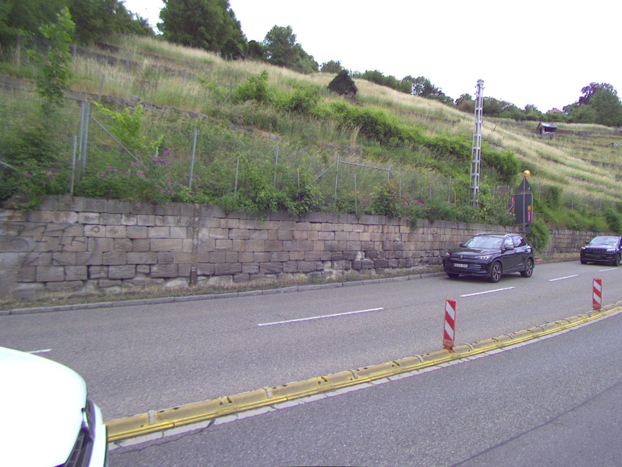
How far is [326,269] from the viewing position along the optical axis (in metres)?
12.1

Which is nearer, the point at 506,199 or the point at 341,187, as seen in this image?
the point at 341,187

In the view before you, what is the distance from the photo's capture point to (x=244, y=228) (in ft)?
34.9

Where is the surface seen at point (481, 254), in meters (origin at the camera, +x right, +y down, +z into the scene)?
(6.13, 0.72, 13.52)

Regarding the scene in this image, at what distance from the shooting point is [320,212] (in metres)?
11.9

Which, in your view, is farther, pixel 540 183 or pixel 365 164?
pixel 540 183

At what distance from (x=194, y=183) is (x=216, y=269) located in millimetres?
2722

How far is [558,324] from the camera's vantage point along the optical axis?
6518 millimetres

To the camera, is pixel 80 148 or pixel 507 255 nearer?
pixel 80 148

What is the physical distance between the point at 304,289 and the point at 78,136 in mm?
7568

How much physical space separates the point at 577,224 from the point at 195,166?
26689mm

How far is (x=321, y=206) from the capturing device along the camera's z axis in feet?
40.4

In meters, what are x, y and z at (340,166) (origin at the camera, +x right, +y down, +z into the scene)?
(1.27, -2.72, 16.24)

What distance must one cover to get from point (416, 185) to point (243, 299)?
28.7 feet

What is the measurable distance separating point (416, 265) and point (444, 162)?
12.1m

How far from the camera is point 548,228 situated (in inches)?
937

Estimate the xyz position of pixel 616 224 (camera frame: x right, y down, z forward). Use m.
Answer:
(24.69, -0.71, 29.91)

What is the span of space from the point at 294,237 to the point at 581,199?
31794 millimetres

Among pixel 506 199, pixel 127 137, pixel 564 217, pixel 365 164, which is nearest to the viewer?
pixel 127 137

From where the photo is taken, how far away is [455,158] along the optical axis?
2565 centimetres

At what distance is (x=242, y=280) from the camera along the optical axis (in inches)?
409

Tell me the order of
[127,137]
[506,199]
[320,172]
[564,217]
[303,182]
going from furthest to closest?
[564,217] → [506,199] → [320,172] → [303,182] → [127,137]

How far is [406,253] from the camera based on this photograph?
47.0 ft
